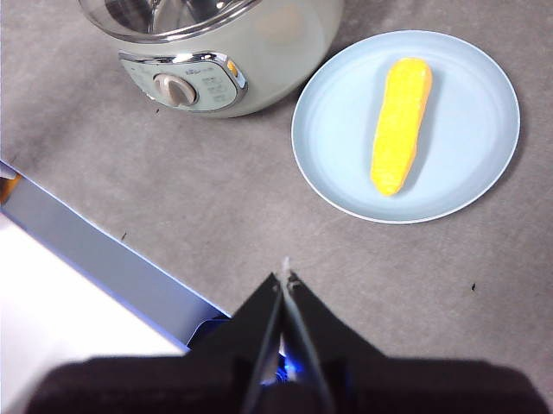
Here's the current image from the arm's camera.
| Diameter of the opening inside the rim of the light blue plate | 19.1 centimetres |
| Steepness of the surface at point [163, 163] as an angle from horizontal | 0 deg |
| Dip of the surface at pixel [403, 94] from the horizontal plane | 10 deg |
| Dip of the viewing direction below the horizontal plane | 65 deg |
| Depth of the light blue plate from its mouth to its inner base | 1.9 centimetres |
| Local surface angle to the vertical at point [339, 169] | 86 deg |
